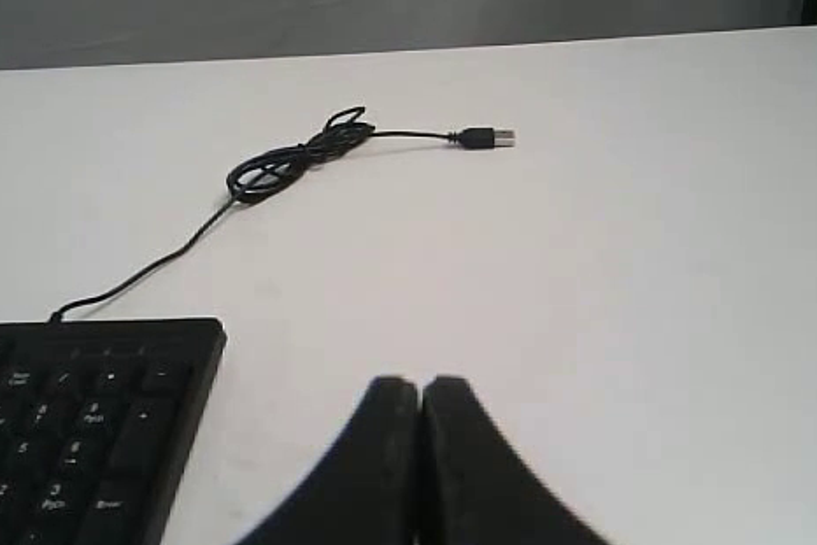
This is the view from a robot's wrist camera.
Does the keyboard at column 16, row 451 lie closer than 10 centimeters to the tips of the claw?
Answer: No
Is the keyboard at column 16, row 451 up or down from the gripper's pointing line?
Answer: Down
